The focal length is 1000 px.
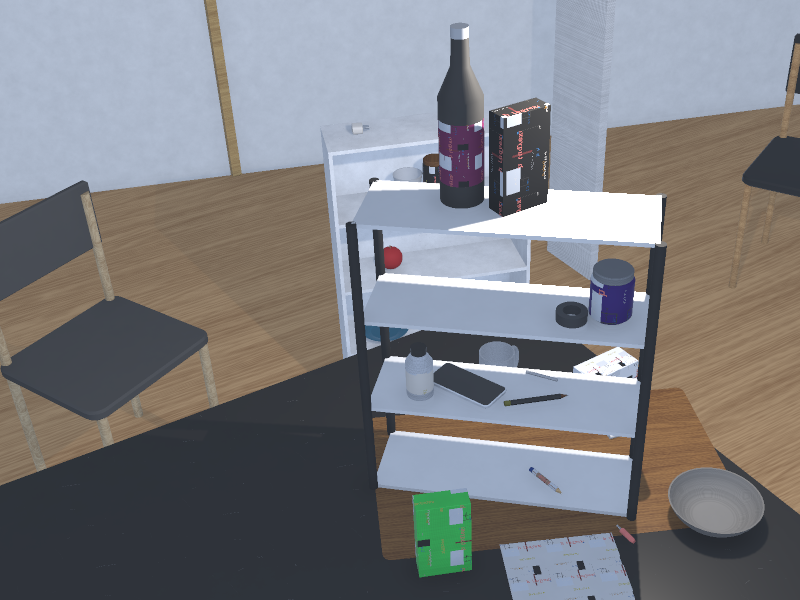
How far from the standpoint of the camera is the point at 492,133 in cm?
160.7

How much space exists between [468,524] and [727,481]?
1.766 feet

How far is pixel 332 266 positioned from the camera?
4.041m

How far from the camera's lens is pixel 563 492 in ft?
6.387

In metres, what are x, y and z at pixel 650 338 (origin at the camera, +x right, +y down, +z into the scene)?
(0.413, 0.063, 1.656)

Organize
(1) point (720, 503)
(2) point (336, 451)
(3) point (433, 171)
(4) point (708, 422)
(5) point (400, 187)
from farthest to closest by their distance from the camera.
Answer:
(4) point (708, 422) > (3) point (433, 171) > (2) point (336, 451) > (1) point (720, 503) > (5) point (400, 187)

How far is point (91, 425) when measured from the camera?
327.8 centimetres

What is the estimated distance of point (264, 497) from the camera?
6.517 ft

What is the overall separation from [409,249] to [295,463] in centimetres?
124.7

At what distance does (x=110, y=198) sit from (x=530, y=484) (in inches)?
126.86

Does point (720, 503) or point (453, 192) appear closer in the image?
point (453, 192)

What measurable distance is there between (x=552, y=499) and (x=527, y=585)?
0.697 feet

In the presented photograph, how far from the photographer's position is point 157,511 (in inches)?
77.49

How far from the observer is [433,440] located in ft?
6.860

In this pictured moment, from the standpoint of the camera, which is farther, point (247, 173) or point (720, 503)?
point (247, 173)

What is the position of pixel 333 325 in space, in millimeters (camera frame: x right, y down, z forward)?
(-244, 94, 3691)

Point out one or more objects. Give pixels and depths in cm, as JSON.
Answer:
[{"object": "bottle", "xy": [461, 127], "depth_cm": 161.4}]

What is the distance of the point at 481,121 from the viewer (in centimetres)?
162.7
